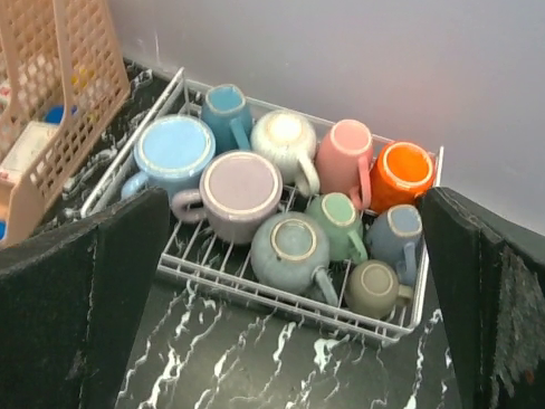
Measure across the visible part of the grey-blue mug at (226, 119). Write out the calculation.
Actual span ~ 5.9 cm
Edges: (208, 124), (250, 113)
Apparent span = sqrt((250 - 208)**2 + (124 - 113)**2) = 43 px
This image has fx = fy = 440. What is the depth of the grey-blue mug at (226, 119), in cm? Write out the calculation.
Depth = focal length * actual span / apparent span = 440 * 5.9 / 43 = 60.4 cm
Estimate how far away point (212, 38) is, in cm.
72.3
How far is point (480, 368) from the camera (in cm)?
10.1
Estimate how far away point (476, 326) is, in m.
0.10
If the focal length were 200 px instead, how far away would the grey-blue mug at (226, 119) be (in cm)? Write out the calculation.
Depth = focal length * actual span / apparent span = 200 * 5.9 / 43 = 27.4 cm
